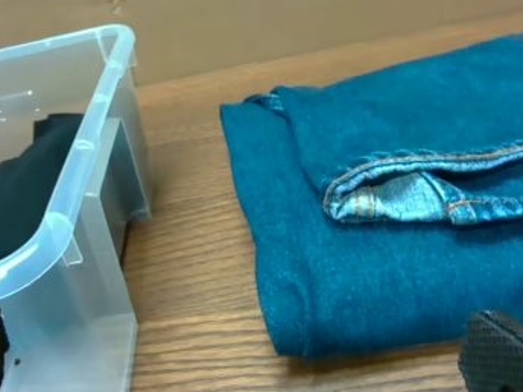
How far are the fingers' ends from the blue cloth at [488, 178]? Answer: Roughly 25.0 centimetres.
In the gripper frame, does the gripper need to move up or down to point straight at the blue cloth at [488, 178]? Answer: Down.
